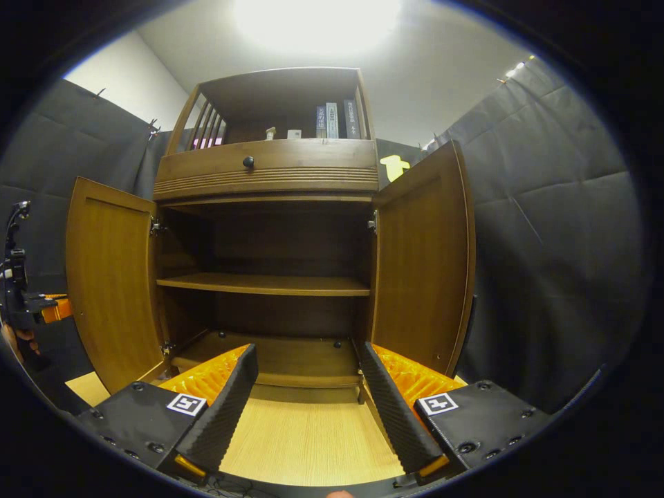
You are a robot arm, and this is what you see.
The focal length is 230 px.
Pixel (191, 277) sits 54 centimetres from the camera.
The front-to-back separation from pixel (204, 178) back to pixel (227, 346) is 19 centimetres.
Of the pair pixel (428, 277) and pixel (178, 267), the one farther out is pixel (178, 267).
From the lens, pixel (355, 152) is about 47 centimetres away.
